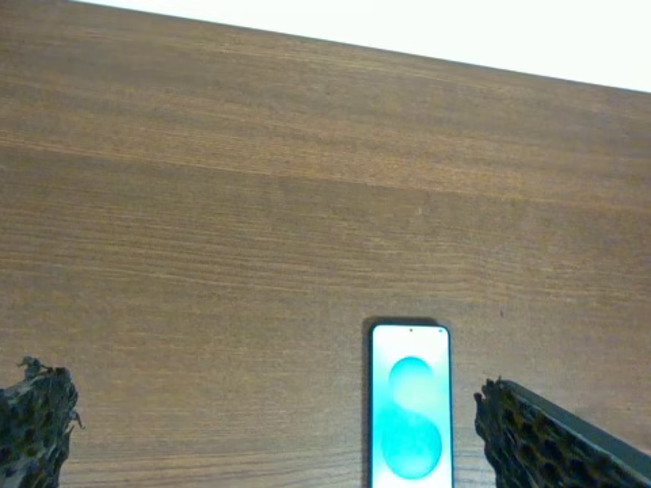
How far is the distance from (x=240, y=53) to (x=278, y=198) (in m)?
0.15

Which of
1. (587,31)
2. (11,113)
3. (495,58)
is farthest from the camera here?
(495,58)

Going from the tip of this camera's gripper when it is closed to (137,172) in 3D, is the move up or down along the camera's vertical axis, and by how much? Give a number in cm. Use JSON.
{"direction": "up", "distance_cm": 9.7}

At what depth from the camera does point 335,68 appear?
449mm

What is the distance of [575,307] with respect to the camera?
18.60 inches

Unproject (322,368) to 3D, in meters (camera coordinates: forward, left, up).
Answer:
(0.389, 0.004, -0.109)

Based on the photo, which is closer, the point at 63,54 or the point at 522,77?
the point at 63,54

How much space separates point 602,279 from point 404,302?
0.745 ft

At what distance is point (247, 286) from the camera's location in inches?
15.13

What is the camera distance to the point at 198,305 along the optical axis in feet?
1.21

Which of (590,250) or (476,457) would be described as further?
(590,250)

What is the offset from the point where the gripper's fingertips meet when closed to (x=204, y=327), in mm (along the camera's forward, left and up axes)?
(273, 94, -37)

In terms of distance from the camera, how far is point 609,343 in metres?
0.47

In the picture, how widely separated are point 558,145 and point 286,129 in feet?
0.99

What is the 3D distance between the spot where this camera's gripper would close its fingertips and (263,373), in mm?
294

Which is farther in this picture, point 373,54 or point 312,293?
point 373,54

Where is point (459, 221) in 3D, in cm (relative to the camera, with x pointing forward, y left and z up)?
(45.4, -13.2, 2.2)

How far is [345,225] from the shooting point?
1.378ft

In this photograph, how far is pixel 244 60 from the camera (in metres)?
0.42

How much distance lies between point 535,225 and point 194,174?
0.35 metres

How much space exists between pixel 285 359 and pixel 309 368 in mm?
23

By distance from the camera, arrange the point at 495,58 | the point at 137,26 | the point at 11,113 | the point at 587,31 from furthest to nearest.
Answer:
the point at 495,58, the point at 587,31, the point at 137,26, the point at 11,113

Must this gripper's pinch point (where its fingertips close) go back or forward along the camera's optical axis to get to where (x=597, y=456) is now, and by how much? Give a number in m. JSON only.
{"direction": "back", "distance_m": 0.026}

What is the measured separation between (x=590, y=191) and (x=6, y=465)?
1.844ft

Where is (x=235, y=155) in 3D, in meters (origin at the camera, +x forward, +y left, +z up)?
(0.403, 0.084, 0.082)

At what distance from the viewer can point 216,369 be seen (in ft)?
1.20

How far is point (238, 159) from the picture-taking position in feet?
1.32
